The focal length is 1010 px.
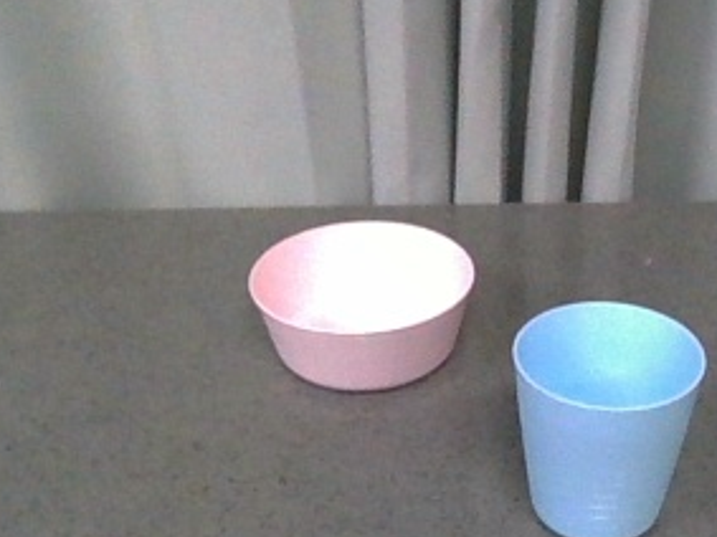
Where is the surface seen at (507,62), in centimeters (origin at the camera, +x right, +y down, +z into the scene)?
(9.9, -13.4, 67.0)

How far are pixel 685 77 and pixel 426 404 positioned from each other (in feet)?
1.039

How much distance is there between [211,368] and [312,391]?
0.062 m

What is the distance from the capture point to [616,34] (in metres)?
0.642

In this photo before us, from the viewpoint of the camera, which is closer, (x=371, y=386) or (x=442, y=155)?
(x=371, y=386)

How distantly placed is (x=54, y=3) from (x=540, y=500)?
0.463 metres

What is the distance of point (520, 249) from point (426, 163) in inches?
3.81

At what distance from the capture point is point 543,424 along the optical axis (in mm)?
389

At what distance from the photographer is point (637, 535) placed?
412mm

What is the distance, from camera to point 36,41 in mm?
697

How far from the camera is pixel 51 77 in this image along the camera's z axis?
0.710 metres

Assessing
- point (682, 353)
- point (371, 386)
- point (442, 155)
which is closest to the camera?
point (682, 353)

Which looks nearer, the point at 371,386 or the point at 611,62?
the point at 371,386

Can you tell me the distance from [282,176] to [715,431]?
368 mm

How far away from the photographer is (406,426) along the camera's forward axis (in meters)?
0.496

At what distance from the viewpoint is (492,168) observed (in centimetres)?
70.5

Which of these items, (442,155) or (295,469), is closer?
(295,469)

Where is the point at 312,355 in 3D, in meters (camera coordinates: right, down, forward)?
(-0.022, 0.045, 0.514)

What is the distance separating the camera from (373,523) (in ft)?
1.429

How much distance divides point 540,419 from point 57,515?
224 millimetres

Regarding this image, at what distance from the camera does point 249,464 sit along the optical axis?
47.8 cm

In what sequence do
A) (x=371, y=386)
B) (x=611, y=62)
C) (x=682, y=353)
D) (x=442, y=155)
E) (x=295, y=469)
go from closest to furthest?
(x=682, y=353) → (x=295, y=469) → (x=371, y=386) → (x=611, y=62) → (x=442, y=155)

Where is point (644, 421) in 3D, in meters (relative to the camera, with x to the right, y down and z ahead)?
(0.108, 0.058, 0.369)
